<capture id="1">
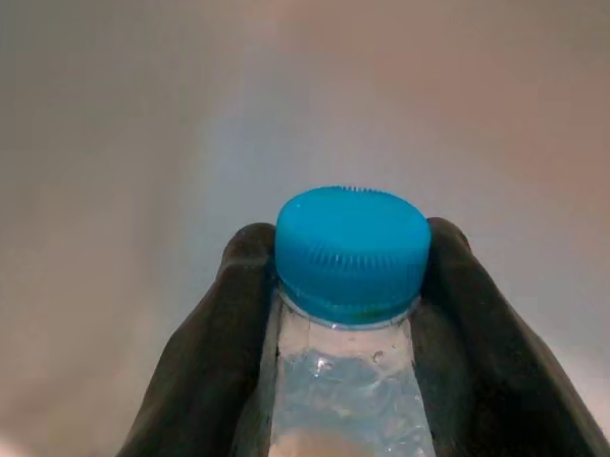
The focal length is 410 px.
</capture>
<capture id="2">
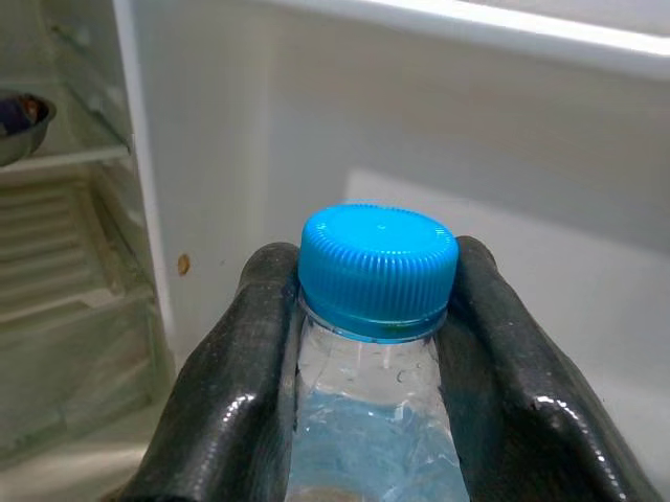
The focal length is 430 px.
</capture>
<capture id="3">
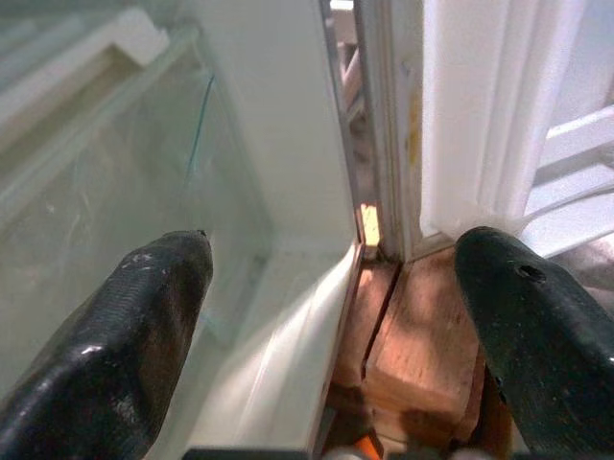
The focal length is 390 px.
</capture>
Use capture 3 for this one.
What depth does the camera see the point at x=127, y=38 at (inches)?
Approximately 7.9 inches
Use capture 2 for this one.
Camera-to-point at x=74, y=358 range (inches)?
Approximately 20.2 inches
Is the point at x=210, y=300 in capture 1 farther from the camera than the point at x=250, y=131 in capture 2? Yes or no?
No
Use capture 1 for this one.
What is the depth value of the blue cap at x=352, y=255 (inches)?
Approximately 2.7 inches
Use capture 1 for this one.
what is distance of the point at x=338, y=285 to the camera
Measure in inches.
Approximately 2.8 inches
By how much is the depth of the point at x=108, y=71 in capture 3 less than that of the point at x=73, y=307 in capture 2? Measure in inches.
11.1 inches
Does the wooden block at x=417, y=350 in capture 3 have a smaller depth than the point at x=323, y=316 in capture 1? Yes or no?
No
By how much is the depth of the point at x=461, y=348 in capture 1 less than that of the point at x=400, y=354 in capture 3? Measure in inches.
12.2 inches
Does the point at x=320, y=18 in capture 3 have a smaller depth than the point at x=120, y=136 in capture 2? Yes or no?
Yes
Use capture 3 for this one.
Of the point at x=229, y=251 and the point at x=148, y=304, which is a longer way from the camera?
The point at x=229, y=251
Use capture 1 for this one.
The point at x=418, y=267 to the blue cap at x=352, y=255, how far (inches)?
Approximately 0.5 inches
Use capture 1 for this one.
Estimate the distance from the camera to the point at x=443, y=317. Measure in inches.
Approximately 2.7 inches
